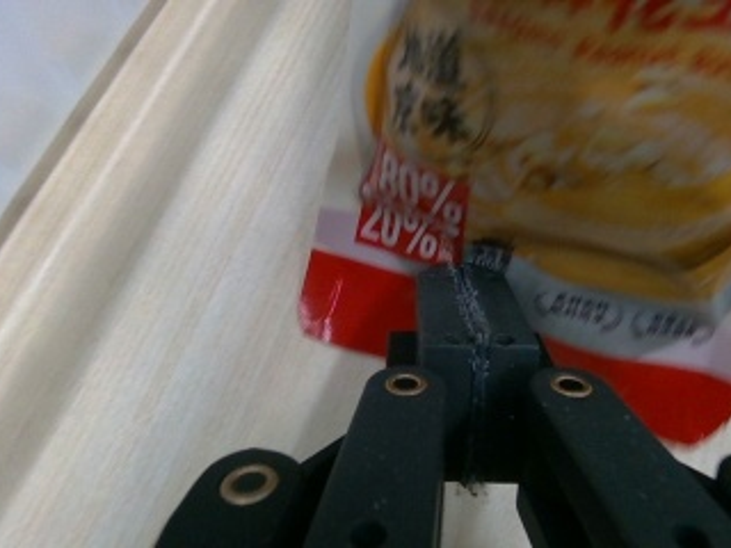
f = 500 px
Q: Of the spot at pixel (x=51, y=318) and the spot at pixel (x=380, y=407), which lies nearer to the camera? Return JSON.
A: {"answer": "spot at pixel (x=380, y=407)"}
Q: Okay, how far behind the spot at pixel (x=595, y=428) does the spot at pixel (x=270, y=281) sit? Use centimeters. Return JSON.
A: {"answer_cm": 6.1}
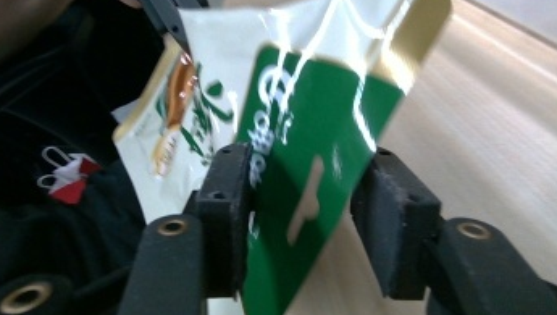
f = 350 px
Q: Of the spot at pixel (x=438, y=170) and the spot at pixel (x=409, y=197), which lies nearer to the camera? Return JSON.
A: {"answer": "spot at pixel (x=409, y=197)"}
Q: Okay, how far behind the spot at pixel (x=422, y=34) does the spot at pixel (x=78, y=134) sit? Use centimeters. Return JSON.
A: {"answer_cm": 37.1}
